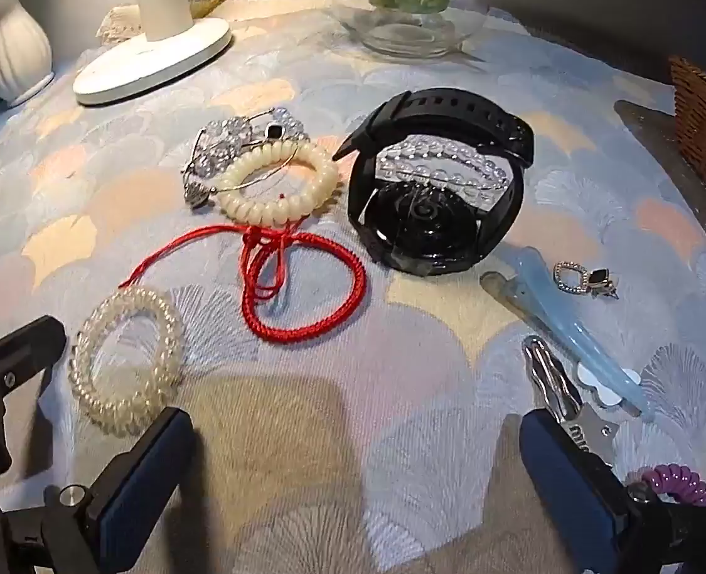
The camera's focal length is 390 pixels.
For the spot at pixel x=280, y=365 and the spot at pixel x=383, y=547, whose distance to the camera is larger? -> the spot at pixel x=280, y=365
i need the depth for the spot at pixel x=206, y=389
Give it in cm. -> 11.9 cm
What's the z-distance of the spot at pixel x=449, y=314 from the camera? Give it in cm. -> 13.5 cm
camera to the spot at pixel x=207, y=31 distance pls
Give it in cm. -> 28.4 cm
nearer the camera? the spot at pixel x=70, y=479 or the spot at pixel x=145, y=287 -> the spot at pixel x=70, y=479
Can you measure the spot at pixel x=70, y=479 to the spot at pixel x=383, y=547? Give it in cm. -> 11.0 cm
